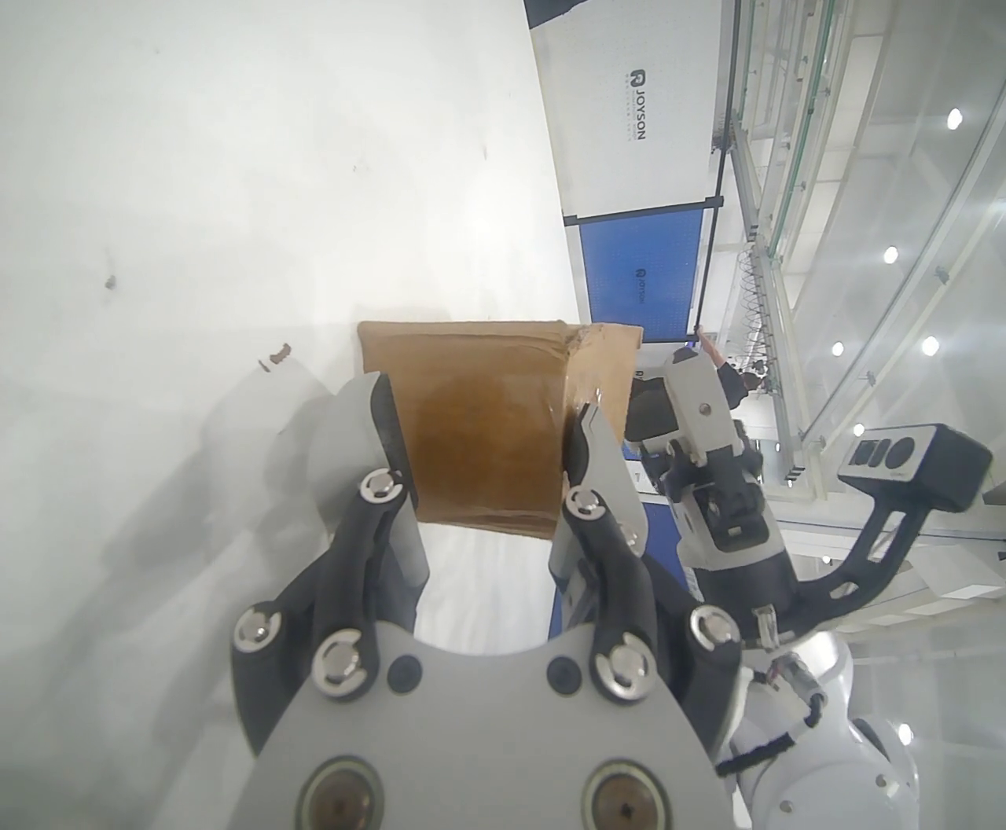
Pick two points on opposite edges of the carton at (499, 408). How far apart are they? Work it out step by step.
True span ≈ 7.1 cm
Edges: (499, 321), (499, 532)
Apparent span = 532 − 321 = 211 px
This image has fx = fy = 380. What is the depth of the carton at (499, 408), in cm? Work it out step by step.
Depth = focal length × true span ÷ apparent span = 380 × 7.1 ÷ 211 = 12.8 cm
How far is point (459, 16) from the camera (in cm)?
19.5
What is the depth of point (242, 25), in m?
0.090
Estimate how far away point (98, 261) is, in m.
0.070
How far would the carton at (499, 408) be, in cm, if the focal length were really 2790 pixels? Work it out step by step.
Depth = focal length × true span ÷ apparent span = 2790 × 7.1 ÷ 211 = 93.9 cm
